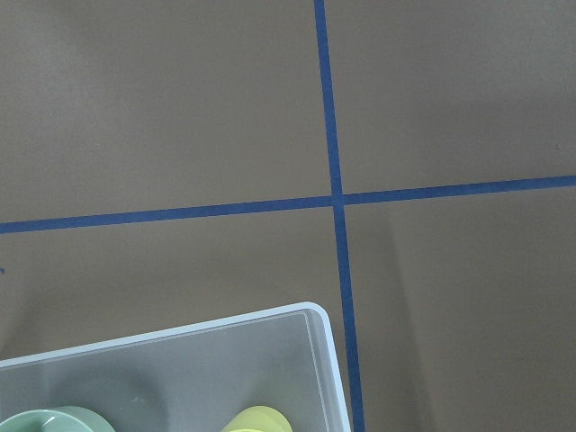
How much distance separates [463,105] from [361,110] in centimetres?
9.5

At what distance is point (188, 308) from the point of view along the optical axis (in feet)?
1.25

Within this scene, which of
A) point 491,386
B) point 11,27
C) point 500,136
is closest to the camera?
point 491,386

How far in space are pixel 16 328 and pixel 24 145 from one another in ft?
0.56

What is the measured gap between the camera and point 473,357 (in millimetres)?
366

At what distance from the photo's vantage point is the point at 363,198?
1.266 feet

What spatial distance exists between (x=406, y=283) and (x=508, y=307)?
0.09 m

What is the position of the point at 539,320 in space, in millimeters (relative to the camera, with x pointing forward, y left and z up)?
(368, -221, -90)

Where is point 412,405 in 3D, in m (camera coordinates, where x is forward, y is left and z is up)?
(0.364, -0.108, -0.163)

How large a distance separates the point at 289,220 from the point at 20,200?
256 millimetres

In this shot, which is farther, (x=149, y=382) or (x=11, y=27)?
(x=11, y=27)

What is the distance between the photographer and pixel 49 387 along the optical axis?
0.37m

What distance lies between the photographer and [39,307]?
384 millimetres

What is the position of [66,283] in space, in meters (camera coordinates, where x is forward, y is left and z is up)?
(0.386, 0.205, -0.060)

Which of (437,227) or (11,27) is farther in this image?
(11,27)

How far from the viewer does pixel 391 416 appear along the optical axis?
1.192 ft

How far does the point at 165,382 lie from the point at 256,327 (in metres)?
0.09

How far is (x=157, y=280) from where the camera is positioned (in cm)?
38.3

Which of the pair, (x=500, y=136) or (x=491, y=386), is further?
(x=500, y=136)

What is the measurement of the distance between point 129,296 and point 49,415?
0.12m

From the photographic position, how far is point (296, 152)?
0.39m

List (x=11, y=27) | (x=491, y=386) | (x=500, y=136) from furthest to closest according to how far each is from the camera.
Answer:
(x=11, y=27) > (x=500, y=136) > (x=491, y=386)

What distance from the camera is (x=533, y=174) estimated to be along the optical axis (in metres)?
0.38
